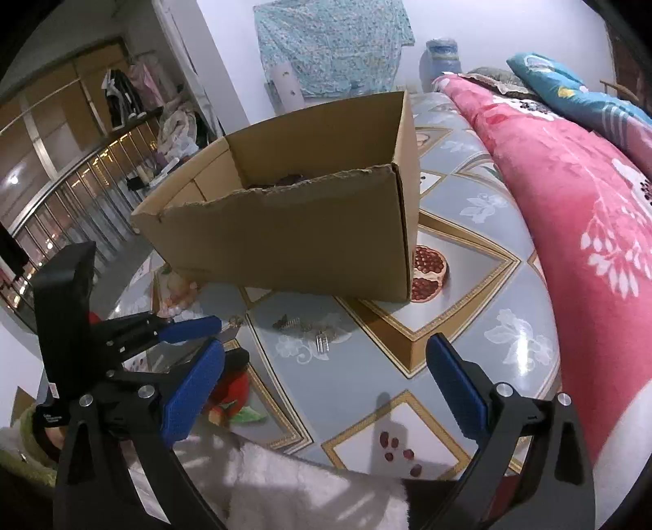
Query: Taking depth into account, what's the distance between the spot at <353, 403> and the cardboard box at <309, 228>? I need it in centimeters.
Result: It comes to 11.6 cm.
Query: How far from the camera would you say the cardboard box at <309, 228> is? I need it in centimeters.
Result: 15.1 cm, roughly.
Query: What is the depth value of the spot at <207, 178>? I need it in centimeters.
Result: It's 33.4 cm away.
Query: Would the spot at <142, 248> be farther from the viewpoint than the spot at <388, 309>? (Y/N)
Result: Y
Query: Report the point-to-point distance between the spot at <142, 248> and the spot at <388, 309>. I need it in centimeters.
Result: Close to 215.3 cm.
